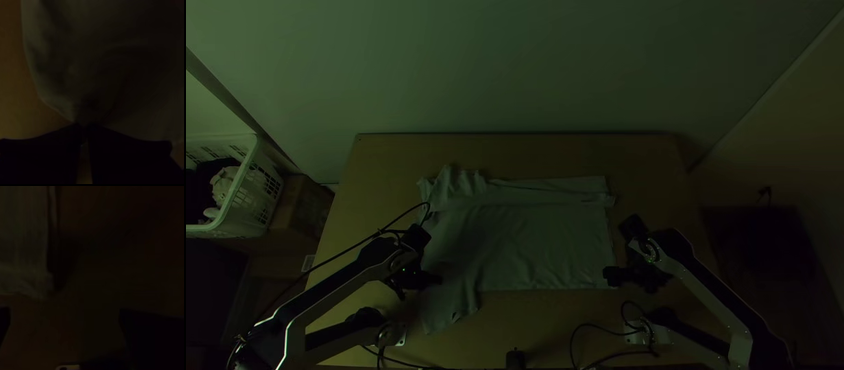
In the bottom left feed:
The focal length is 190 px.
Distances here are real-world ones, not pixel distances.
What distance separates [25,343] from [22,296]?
0.168ft

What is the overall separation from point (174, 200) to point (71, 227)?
0.292 feet

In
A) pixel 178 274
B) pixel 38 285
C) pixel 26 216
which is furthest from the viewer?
pixel 178 274

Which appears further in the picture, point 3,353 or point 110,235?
point 3,353

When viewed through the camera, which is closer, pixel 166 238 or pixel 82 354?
pixel 166 238

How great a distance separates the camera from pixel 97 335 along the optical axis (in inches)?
6.91

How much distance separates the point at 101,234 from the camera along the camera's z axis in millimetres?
140

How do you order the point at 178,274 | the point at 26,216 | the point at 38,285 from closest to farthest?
the point at 26,216 < the point at 38,285 < the point at 178,274

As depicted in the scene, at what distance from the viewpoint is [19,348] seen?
0.552 ft

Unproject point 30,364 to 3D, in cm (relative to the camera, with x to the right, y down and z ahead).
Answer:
(-6.1, 9.2, 17.8)

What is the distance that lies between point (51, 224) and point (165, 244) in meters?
0.094

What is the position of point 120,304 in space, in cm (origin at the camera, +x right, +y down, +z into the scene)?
(2.6, 2.3, 16.6)

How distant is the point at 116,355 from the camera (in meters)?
0.191

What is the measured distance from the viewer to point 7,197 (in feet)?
0.385

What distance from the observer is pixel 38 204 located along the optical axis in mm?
123

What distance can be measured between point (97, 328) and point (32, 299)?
0.213 feet

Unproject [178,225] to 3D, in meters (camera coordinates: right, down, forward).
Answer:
(0.075, -0.043, 0.148)

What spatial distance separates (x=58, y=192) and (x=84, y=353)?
149 mm

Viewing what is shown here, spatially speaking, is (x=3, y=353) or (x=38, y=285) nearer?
(x=38, y=285)

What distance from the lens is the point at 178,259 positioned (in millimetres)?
160

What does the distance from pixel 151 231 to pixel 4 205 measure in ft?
0.375

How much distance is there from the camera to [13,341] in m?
0.164

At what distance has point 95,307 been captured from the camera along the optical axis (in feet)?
0.535
